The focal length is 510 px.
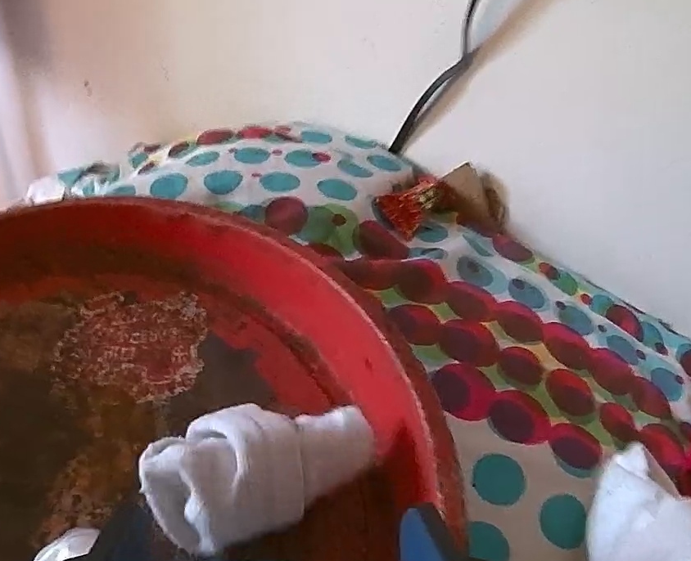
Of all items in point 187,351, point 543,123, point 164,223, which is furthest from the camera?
point 543,123

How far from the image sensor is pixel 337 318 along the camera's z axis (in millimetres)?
214

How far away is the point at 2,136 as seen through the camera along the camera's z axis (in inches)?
32.54

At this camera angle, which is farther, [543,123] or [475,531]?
[543,123]

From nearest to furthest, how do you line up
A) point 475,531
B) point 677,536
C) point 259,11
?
point 677,536 → point 475,531 → point 259,11

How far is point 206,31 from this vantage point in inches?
16.46

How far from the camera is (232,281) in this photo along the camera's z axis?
0.819 ft

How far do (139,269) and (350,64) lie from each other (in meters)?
0.222

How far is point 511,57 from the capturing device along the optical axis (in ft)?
0.948

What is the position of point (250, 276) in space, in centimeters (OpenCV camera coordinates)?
(-4.6, -0.3, 24.4)

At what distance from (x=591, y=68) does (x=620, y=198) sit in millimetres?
82

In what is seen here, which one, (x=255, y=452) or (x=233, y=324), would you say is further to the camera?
(x=233, y=324)

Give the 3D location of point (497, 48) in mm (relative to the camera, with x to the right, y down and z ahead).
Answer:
(100, -152, 291)

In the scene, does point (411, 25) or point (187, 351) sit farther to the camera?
point (411, 25)

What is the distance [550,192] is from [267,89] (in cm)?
24.7

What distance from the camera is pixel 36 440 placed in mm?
173

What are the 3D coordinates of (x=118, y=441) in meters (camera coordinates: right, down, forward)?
(-0.091, 0.063, 0.180)

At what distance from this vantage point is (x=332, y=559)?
15.5 cm

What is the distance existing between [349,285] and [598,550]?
0.475ft

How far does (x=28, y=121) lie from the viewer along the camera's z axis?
0.716 m

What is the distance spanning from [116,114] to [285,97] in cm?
27.9

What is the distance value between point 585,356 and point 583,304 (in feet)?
0.163

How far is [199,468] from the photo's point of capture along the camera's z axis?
0.443ft
